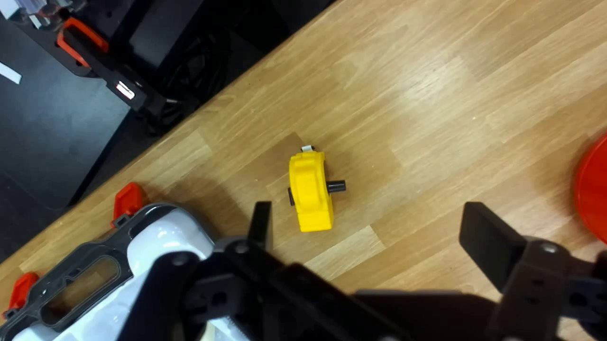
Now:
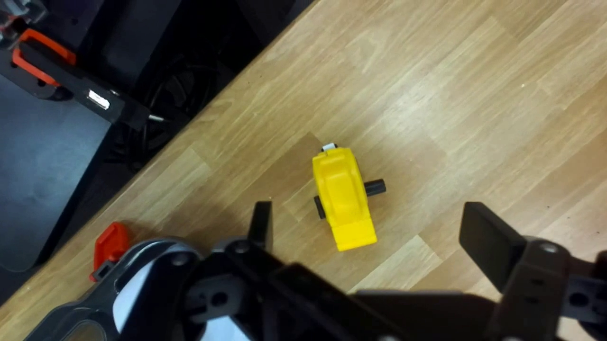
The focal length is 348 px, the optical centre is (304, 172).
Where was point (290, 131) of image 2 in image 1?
[279, 129]
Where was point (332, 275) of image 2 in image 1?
[298, 246]
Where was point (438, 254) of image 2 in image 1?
[383, 242]
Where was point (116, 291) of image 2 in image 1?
[130, 237]
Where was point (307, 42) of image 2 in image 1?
[301, 56]
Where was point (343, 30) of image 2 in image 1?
[332, 50]
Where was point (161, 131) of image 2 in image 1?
[175, 111]
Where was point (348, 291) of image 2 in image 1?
[309, 261]
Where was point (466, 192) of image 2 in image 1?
[413, 197]
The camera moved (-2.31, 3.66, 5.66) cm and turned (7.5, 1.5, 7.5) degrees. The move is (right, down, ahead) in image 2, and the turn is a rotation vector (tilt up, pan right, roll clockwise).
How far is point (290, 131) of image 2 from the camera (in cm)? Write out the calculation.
Same point in image 1: (279, 129)
Lens distortion: small
Corrected for the turn = (279, 129) rotated by (-7.5, -1.5, -7.5) degrees = (268, 179)
Parallax in y = 179 − 131 = 48 px
Pixels from centre = 179 − 172 = 7 px
Depth = (focal length × move down − pixels from centre × move ahead) / parallax = (348 × 3.66 − 7 × 5.66) / 48 = (1273.68 − 39.62) / 48 = 1234.06 / 48 = 25.7 cm
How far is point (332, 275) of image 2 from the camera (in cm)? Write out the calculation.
Same point in image 1: (298, 246)
Lens distortion: small
Corrected for the turn = (298, 246) rotated by (-7.5, -1.5, -7.5) degrees = (302, 296)
Parallax in x = 302 − 332 = -30 px
Pixels from centre = 302 − 304 = -2 px
Depth = (focal length × move right − pixels from centre × move ahead) / parallax = (348 × (-2.31) − (-2) × 5.66) / (-30) = (-803.88 − (-11.32)) / (-30) = -792.56 / (-30) = 26.4 cm
